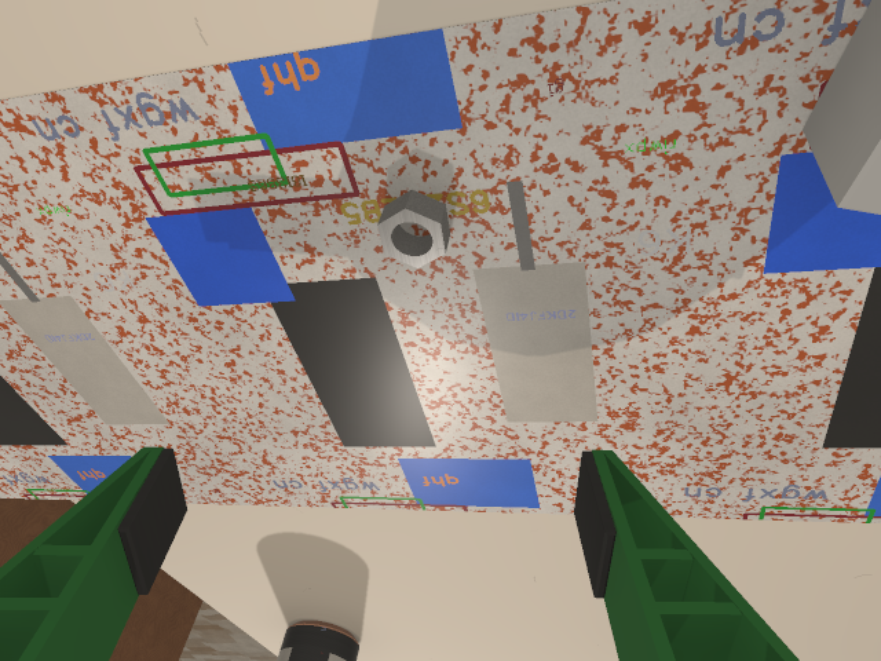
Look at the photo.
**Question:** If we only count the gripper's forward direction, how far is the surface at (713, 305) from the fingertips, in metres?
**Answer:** about 0.105 m

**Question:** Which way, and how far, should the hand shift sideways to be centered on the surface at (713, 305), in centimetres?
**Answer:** 9.7 cm right

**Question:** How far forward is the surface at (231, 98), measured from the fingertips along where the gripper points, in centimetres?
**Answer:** about 11.0 cm

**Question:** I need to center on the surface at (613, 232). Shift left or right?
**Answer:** right

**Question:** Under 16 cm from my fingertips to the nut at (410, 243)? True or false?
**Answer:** true

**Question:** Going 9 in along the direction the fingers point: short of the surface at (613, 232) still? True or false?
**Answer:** false

